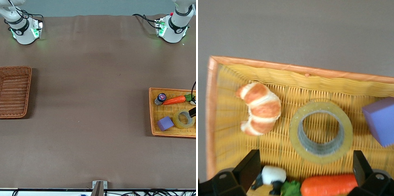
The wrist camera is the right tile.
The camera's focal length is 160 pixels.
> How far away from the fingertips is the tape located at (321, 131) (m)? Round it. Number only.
0.16
